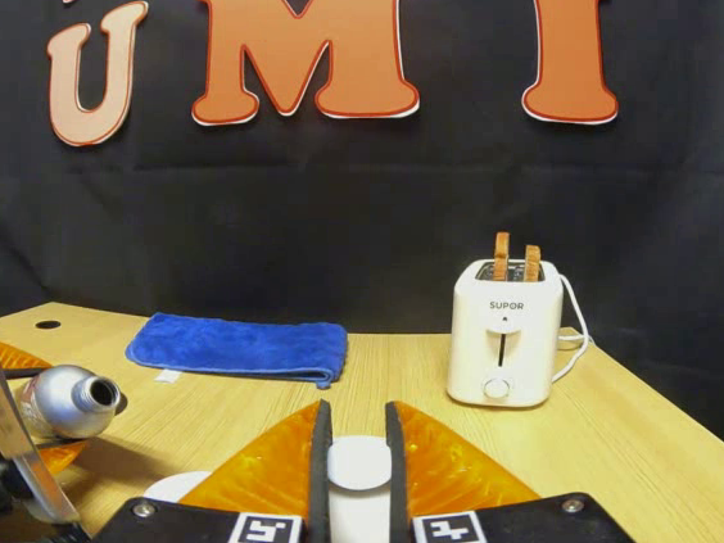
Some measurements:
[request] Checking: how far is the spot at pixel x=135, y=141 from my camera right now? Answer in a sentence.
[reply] I'd say 23.8 inches.
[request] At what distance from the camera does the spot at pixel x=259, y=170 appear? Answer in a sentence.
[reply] It's 23.6 inches away.
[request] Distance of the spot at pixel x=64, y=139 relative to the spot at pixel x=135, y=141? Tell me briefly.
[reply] 8.2 inches
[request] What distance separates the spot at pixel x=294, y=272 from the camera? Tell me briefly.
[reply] Roughly 25.5 inches.
